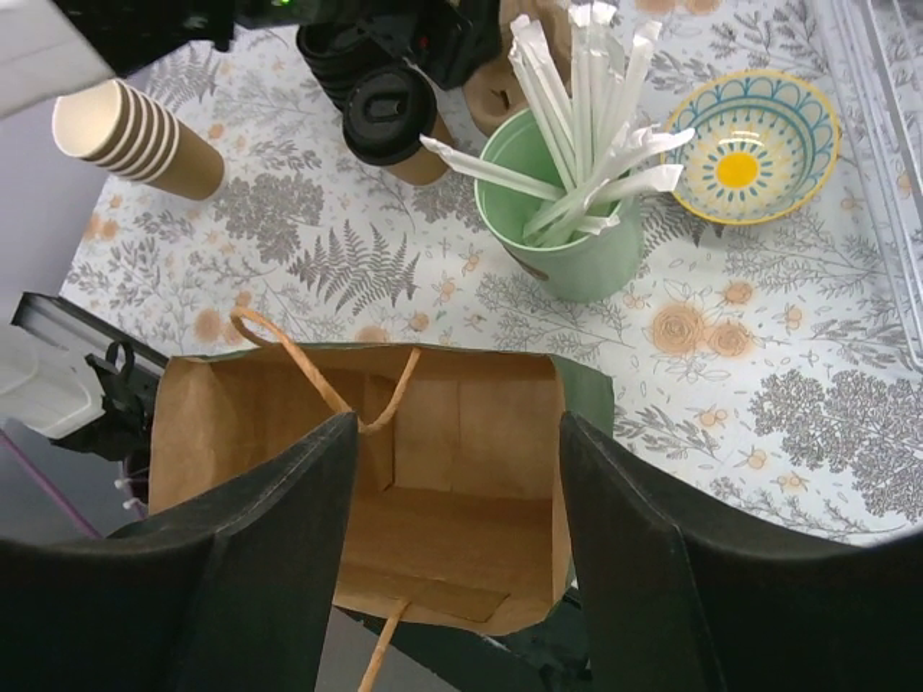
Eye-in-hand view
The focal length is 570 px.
Q: If a bug swapped left and right in a detector, which object would it wrongly call the right one, the lid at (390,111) or the cup? Format: JSON
A: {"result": "the lid"}
Q: If a gradient fades the image to black at its bottom edge, which of the cup or the lid would be dimmed more? Format: JSON
A: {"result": "the cup"}
Q: Cutting a strip off one side of this photo to lose the lid but keep the cup, which side should I cut, right or left? Format: JSON
A: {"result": "left"}
Q: Suppose you tipped the photo onto its side so its top edge faced right. Which of the cup or the lid would sit nearer the left edge? Format: JSON
A: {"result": "the cup"}
